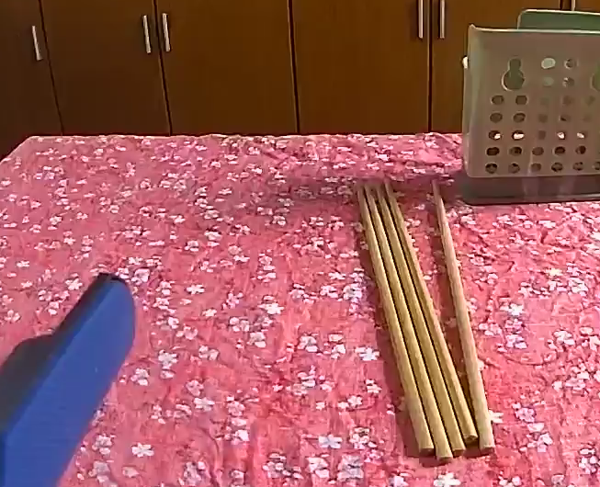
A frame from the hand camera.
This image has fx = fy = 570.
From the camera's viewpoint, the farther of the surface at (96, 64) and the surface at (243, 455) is the surface at (96, 64).
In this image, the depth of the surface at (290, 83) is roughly 1.56 m.
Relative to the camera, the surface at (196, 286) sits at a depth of 0.38 m.
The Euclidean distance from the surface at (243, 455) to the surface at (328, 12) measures 1.38 m.
